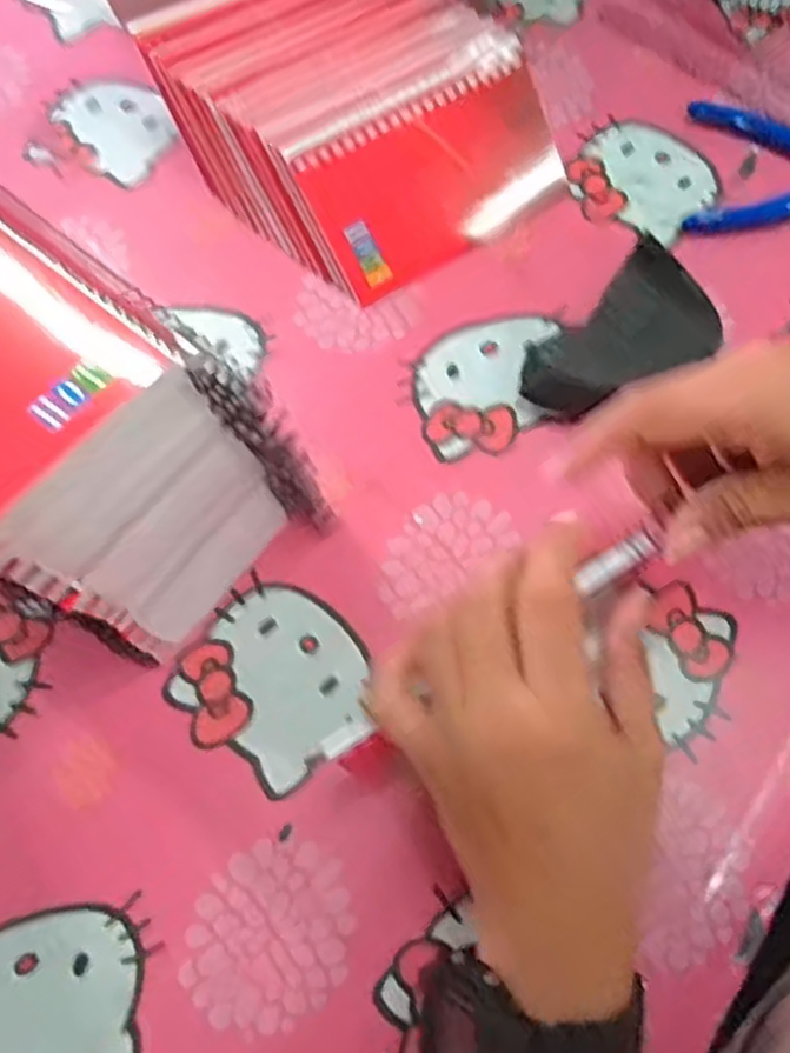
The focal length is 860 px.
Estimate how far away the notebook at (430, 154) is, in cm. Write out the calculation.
Opposite edges: (309, 220), (541, 106)
True span ~ 13.1 cm
Span in the image = sqrt((541 - 309)**2 + (220 - 106)**2) = 258 px
Depth = focal length * true span / span in the image = 860 * 13.1 / 258 = 43.7 cm
